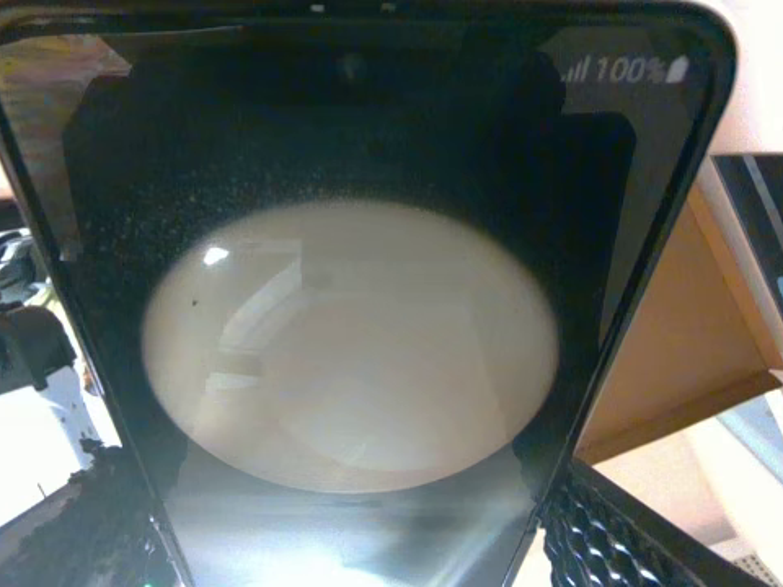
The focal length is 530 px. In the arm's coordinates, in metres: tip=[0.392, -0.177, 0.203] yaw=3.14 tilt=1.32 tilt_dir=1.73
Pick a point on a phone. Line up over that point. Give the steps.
Phone: pixel (351, 189)
Spot straight below the gripper: (352, 481)
Offset right in the image ≈ 0.027 m
Offset up in the image ≈ 0.028 m
Image right, in the arm's axes = (cos(yaw), sin(yaw)) = (cos(3.14), sin(3.14)) = (-1.000, 0.002)
Image up, in the arm's axes = (-sin(yaw), cos(yaw)) = (-0.002, -1.000)
Move = offset right · image right + offset up · image up = 0.027 · (-1.000, 0.002) + 0.028 · (-0.002, -1.000) = (-0.027, -0.028) m
New position = tip + move = (0.392, -0.177) + (-0.027, -0.028) = (0.365, -0.205) m
Distance to move = √((-0.027)² + (-0.028)²) = 0.039 m
Lined up already (within 0.02 m)? 0.039 ≥ 0.02, so no
